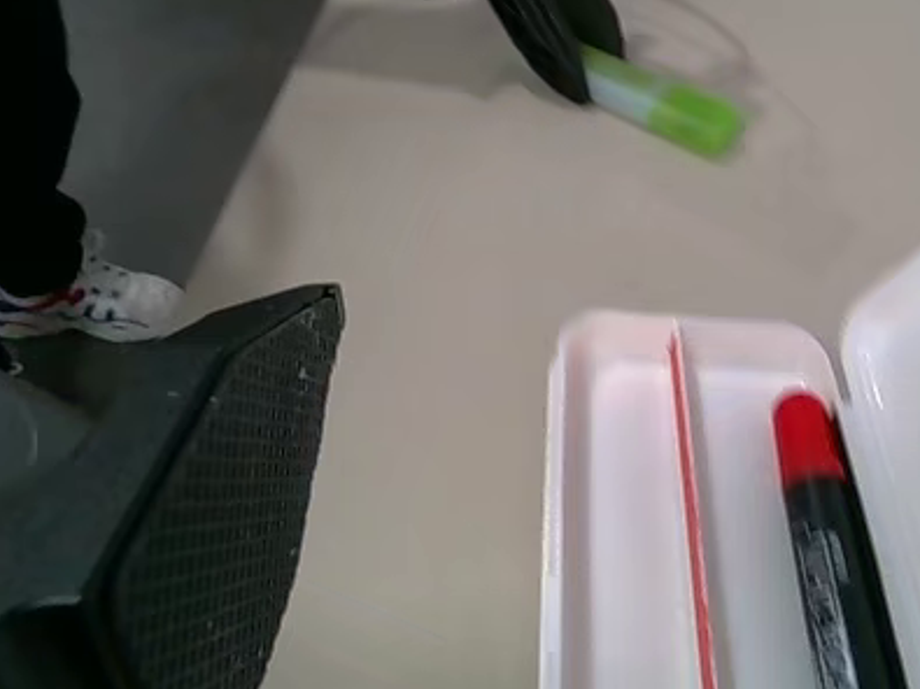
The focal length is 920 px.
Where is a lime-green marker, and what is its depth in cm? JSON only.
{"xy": [697, 119], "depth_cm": 38.7}
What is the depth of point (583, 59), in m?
0.41
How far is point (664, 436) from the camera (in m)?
0.29
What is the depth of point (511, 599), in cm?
24.6
